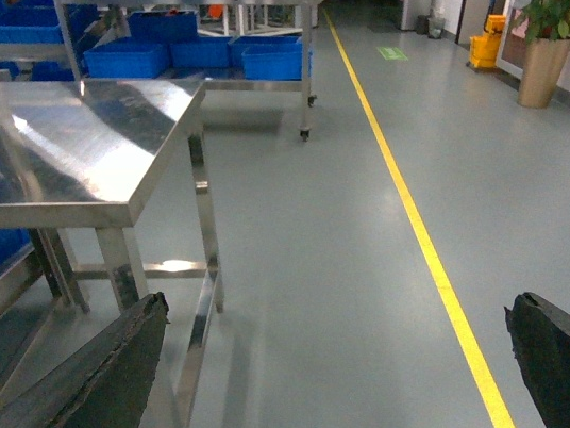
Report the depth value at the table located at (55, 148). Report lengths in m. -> roughly 0.728 metres
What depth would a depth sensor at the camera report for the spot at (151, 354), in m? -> roughly 0.093 metres
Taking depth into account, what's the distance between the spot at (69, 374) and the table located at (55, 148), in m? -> roughly 0.757 metres
